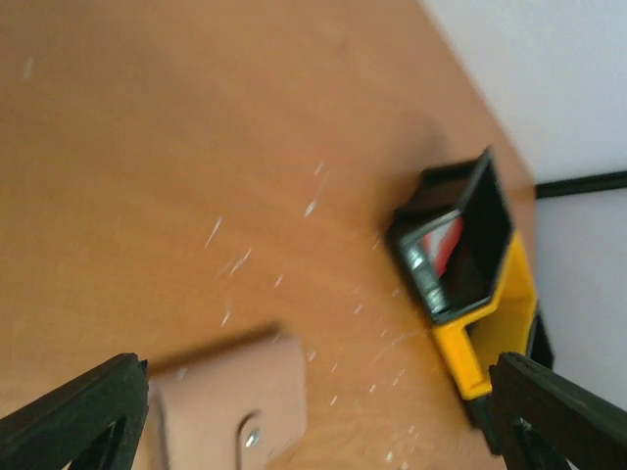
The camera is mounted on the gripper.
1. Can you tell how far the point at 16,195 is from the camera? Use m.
0.181 meters
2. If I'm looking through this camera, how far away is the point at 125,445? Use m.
0.086 meters
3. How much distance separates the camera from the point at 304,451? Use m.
0.299 meters
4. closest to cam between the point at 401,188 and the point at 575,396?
the point at 575,396
